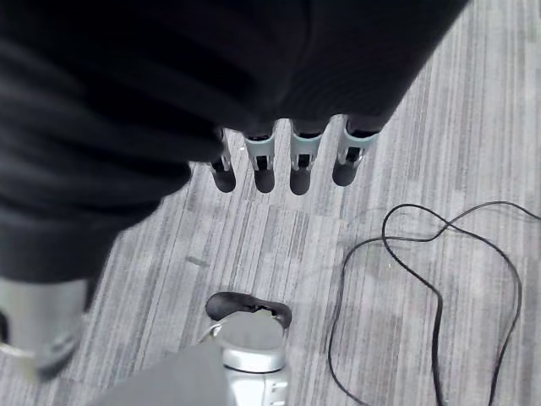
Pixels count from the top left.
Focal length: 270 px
Is the spot at column 72, row 311 located more distant from the camera compared to the spot at column 507, row 74?
no
depth from camera for the spot at column 329, row 153
In centimeters, please.
65
Quick one: depth of the spot at column 511, row 364? In centimeters, please.
55
Tell me the depth offset from the spot at column 483, row 364 to the spot at column 460, row 149. In centimeters, please.
9
How much distance separates the camera from the spot at column 529, row 204? In centimeters, please.
62
